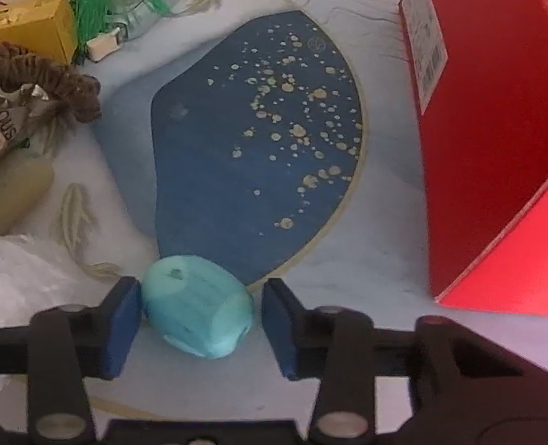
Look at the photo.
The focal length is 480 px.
### Let me know the depth of point (198, 343). Measure in centimetres.
About 15.0cm

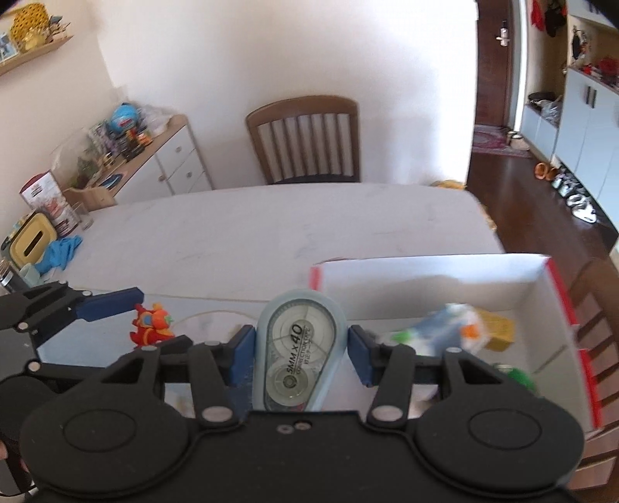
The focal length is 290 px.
### Let me know the depth of point (143, 312). Measure in centimetres.
About 17.2cm

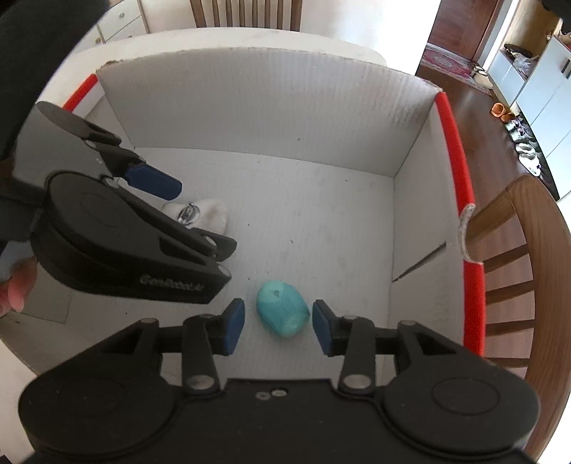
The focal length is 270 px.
### Let me know the depth of point (206, 166). Measure in centimetres.
About 23.7cm

